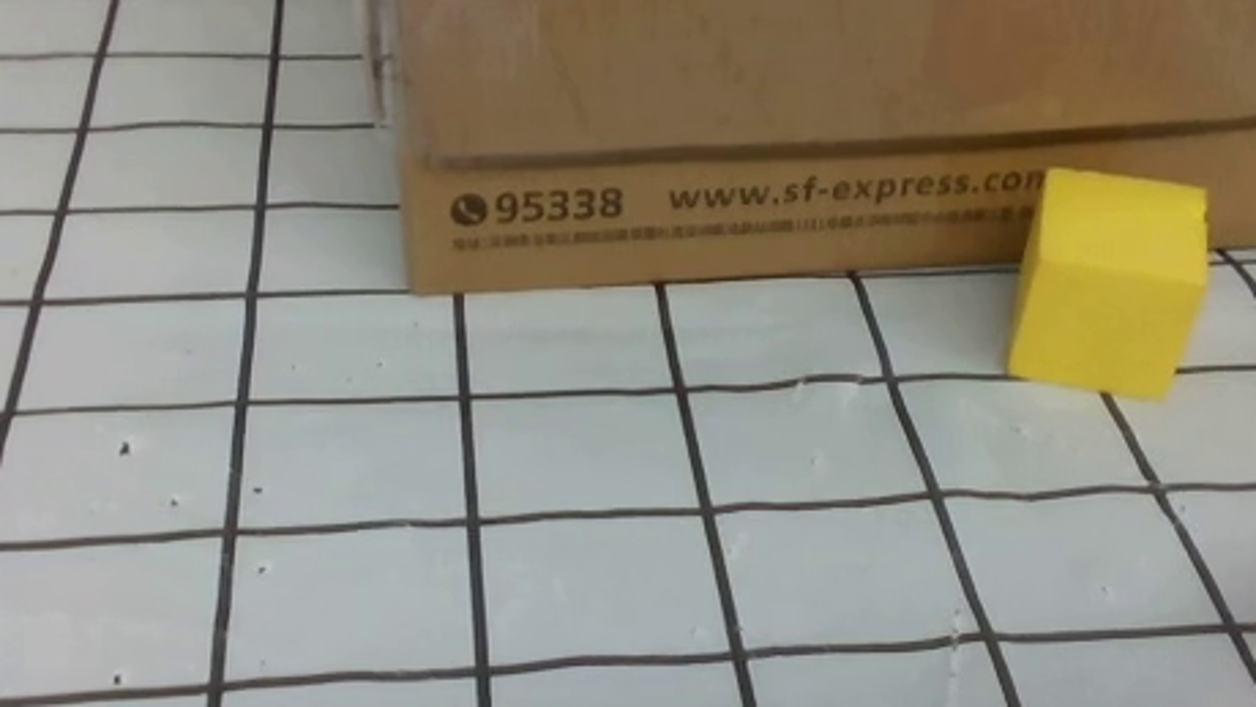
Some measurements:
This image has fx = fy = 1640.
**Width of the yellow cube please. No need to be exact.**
38 millimeters.

